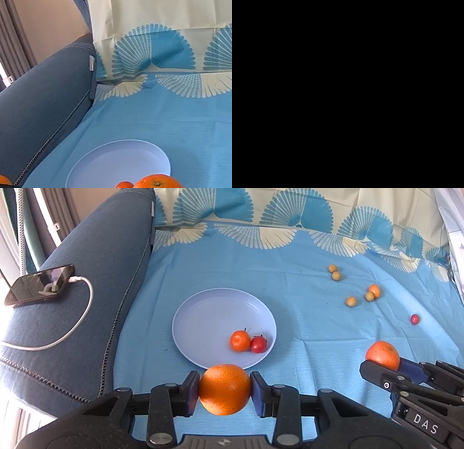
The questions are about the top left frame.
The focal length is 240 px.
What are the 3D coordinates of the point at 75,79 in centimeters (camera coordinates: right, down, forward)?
(-11.8, -4.4, 71.5)

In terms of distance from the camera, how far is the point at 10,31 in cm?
107.1

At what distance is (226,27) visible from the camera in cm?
62.5

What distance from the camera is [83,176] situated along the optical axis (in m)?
0.46

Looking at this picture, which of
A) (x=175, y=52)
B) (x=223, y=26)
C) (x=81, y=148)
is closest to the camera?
(x=81, y=148)

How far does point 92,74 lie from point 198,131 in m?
0.42

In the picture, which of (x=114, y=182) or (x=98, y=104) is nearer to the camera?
(x=114, y=182)

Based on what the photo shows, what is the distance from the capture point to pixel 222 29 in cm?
63.0

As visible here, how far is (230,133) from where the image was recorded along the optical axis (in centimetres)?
45.5

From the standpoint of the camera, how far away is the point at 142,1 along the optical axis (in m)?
0.70

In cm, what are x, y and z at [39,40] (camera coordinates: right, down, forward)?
(-38.0, -27.4, 115.2)

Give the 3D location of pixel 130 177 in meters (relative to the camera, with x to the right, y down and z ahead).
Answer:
(0.025, 0.151, 0.426)

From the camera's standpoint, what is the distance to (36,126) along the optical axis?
1.803ft

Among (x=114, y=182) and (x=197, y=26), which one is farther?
(x=197, y=26)

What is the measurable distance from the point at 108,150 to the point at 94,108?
0.24m

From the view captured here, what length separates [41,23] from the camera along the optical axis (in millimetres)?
1097

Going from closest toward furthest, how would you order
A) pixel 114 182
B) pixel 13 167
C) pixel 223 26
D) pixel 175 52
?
1. pixel 114 182
2. pixel 13 167
3. pixel 223 26
4. pixel 175 52

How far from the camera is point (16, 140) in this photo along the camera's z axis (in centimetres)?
49.1

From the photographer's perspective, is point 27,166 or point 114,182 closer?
point 114,182

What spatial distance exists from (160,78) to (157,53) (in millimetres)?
78

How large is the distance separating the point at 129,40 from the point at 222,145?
435 mm

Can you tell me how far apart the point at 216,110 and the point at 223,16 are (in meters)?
0.28

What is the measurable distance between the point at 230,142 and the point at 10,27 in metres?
1.06
